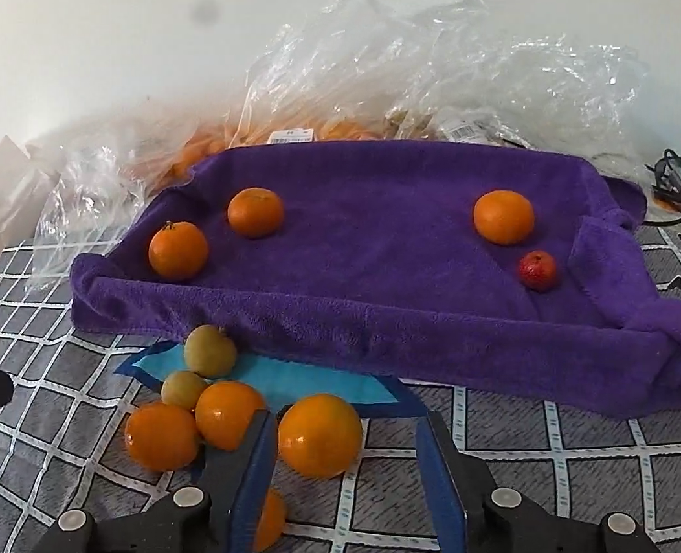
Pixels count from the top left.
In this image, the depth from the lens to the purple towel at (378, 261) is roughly 0.246m.
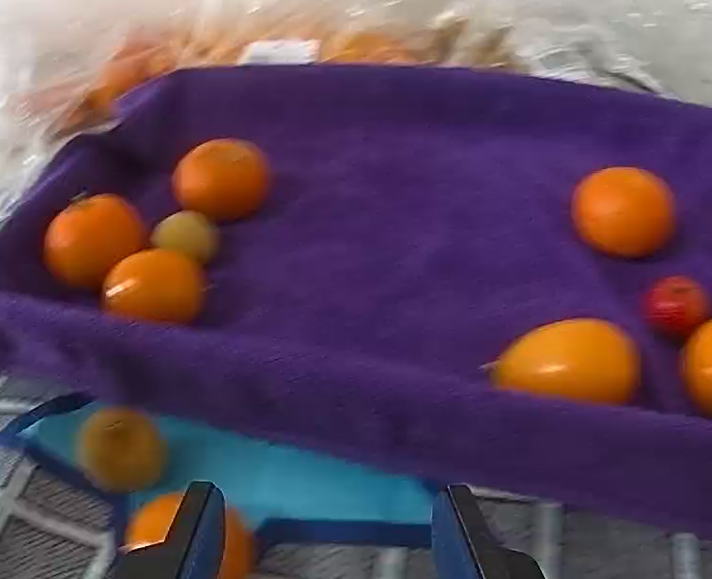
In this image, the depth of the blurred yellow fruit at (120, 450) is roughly 0.165m.
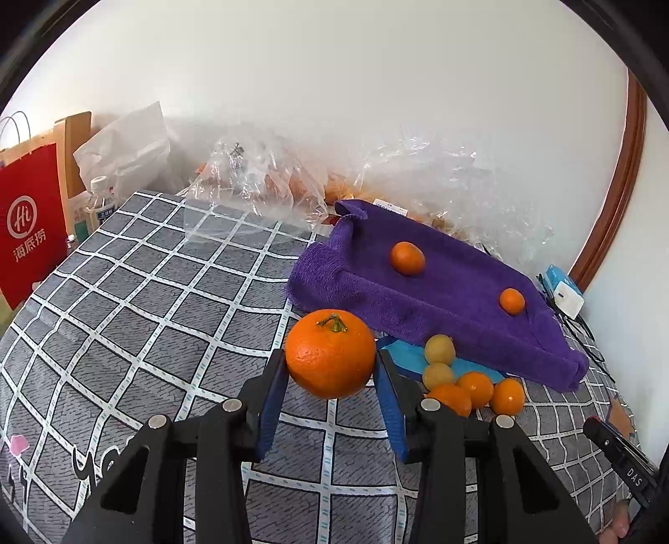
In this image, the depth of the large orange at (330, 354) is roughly 0.100m.
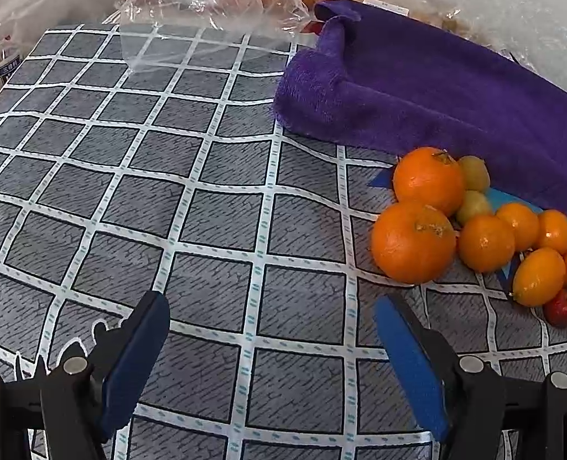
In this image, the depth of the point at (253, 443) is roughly 0.108m.
